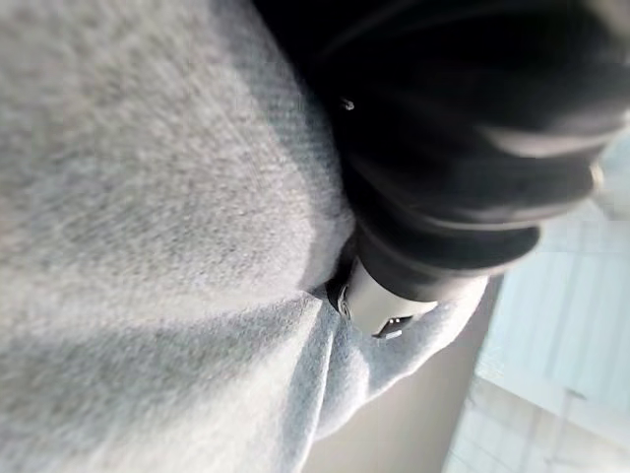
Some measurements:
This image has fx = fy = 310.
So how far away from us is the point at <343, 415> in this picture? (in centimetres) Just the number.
11.9
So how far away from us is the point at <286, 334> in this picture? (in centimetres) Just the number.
8.3
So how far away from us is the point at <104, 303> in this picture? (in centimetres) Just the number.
6.0
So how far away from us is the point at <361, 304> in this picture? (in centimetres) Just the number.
8.3
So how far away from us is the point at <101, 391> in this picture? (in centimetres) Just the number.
6.3
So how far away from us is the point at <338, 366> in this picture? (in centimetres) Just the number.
11.4
